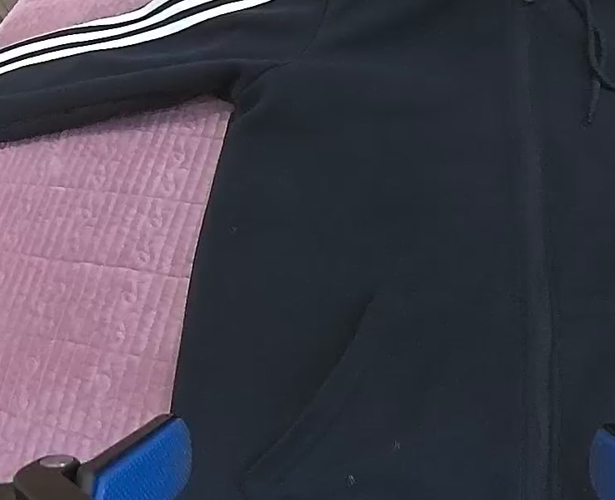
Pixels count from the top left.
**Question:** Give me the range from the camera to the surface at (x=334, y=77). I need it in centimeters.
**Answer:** 51.5 cm

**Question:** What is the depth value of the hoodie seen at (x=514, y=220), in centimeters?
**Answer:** 43.6 cm

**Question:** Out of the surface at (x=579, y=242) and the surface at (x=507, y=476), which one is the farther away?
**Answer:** the surface at (x=579, y=242)

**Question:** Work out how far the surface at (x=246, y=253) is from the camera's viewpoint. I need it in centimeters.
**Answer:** 45.1 cm

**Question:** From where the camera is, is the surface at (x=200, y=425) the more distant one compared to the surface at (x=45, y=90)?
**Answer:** no

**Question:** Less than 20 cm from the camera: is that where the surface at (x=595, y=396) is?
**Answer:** no

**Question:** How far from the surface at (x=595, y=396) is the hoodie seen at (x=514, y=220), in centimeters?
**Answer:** 14.3 cm

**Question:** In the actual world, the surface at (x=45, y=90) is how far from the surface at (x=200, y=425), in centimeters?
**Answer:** 37.1 cm

